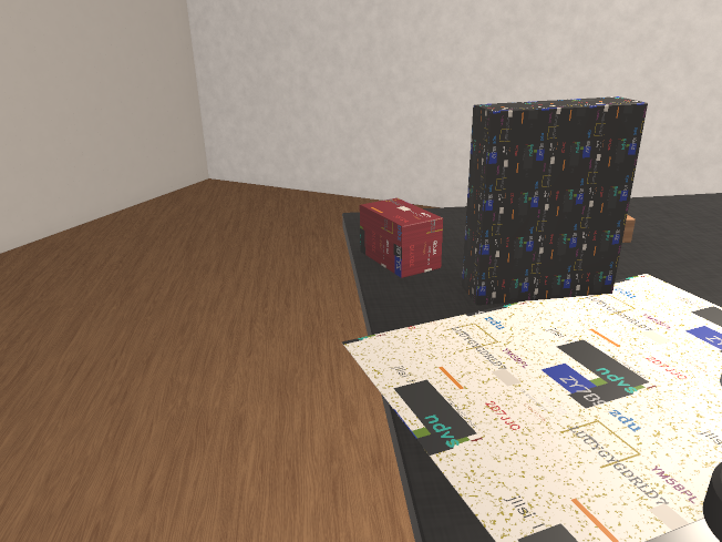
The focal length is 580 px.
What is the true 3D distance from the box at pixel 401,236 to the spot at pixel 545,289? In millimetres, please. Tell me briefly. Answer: Approximately 189 mm.
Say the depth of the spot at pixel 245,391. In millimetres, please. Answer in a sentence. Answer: I'd estimate 1663 mm.
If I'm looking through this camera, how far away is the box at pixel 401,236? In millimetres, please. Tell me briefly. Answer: Close to 759 mm.
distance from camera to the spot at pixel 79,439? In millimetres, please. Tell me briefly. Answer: Approximately 1472 mm.
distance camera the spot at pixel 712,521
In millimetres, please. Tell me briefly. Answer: 392 mm, roughly.
